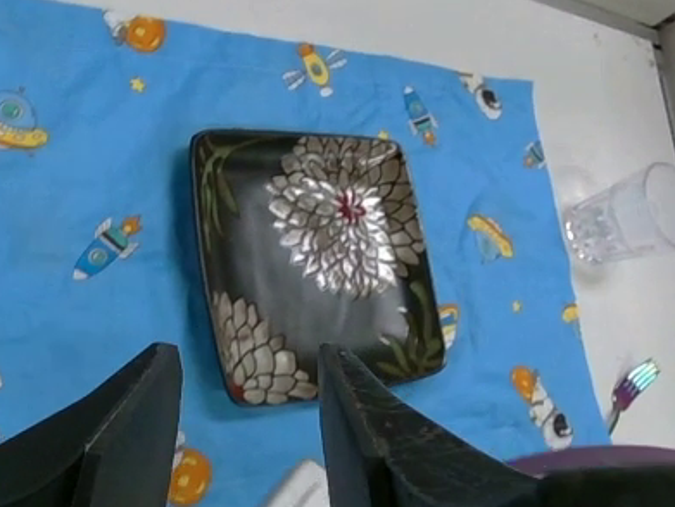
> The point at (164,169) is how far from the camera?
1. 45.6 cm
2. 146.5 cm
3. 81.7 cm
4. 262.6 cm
1.
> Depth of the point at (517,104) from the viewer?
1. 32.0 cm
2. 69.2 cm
2.
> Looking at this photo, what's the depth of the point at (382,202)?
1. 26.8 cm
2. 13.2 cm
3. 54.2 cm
3.
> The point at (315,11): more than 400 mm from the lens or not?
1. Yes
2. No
1.
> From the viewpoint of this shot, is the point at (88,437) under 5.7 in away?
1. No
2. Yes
2.
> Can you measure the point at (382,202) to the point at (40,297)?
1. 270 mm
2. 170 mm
1.
